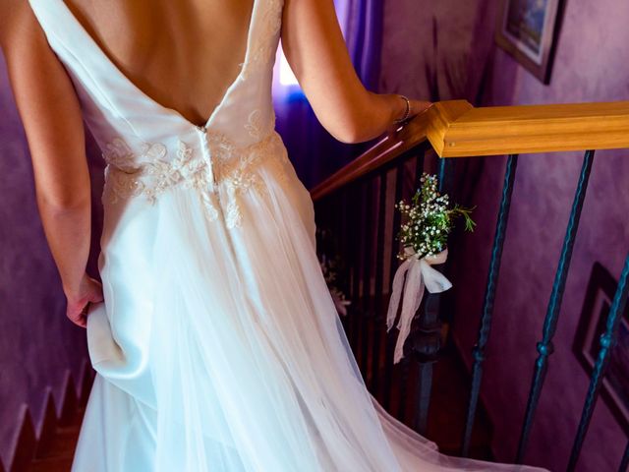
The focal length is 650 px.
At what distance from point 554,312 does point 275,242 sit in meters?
0.66

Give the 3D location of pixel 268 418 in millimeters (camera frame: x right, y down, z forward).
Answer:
(-97, 387, 1379)

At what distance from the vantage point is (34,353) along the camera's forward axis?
2588mm

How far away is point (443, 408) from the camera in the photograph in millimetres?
3895

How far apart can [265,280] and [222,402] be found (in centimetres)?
28

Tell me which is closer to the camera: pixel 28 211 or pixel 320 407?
pixel 320 407

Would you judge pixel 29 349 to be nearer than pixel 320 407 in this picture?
No

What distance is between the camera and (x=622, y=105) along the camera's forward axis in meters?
1.23

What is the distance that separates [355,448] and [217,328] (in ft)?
1.37

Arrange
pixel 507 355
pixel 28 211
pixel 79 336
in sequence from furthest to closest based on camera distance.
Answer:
pixel 507 355
pixel 79 336
pixel 28 211

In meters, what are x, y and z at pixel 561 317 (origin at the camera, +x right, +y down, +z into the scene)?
(1.15, 0.38, 3.02)

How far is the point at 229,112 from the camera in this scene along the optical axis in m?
1.35

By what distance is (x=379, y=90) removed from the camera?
3770mm

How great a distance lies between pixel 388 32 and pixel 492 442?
254 centimetres

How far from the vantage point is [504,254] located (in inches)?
140

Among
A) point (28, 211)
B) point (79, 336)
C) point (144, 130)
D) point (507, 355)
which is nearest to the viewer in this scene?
point (144, 130)

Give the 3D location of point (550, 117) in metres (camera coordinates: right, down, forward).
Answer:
(0.44, -0.22, 1.20)

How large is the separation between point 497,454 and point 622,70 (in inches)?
97.4

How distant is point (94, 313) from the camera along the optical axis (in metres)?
1.65

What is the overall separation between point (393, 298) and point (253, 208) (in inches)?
15.2

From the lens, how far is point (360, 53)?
139 inches

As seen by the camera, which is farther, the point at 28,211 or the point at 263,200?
the point at 28,211

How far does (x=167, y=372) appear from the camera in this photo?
1.40 m
